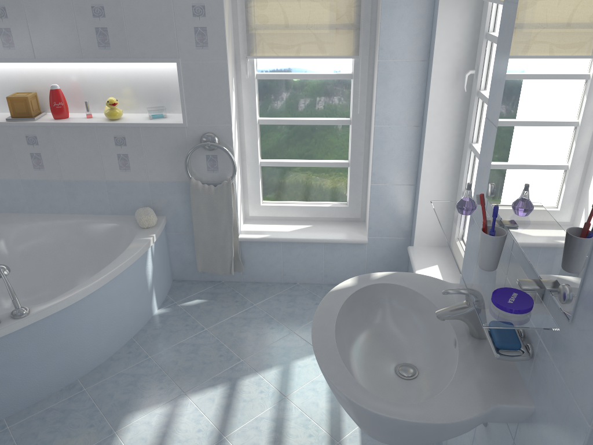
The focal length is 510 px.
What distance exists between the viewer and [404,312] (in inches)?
65.1

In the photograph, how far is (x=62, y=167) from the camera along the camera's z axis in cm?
294

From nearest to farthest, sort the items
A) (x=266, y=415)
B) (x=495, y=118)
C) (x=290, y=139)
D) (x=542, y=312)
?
(x=542, y=312), (x=495, y=118), (x=266, y=415), (x=290, y=139)

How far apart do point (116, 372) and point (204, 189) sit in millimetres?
1050

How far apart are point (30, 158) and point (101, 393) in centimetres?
142

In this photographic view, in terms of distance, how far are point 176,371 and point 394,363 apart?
1.35 m

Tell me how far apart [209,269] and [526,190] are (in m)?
2.18

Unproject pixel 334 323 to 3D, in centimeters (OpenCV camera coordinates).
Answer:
(11, 29, 148)

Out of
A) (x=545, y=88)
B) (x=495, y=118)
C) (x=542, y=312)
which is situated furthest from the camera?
(x=495, y=118)

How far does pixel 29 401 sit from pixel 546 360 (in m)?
2.17

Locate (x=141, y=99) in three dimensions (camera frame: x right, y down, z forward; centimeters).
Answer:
(-88, -70, 293)

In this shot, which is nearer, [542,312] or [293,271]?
[542,312]

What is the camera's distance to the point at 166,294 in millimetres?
3077

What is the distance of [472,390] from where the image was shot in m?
1.23

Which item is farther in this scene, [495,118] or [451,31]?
[451,31]

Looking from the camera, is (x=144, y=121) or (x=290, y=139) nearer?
(x=144, y=121)

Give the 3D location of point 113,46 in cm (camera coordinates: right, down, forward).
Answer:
(-94, -90, 262)

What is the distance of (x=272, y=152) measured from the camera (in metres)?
3.03

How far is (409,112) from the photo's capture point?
267 centimetres

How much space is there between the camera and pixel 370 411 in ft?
3.87

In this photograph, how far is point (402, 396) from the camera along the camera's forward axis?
4.56 ft

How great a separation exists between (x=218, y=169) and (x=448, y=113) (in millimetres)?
1265

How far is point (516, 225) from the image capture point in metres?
1.31
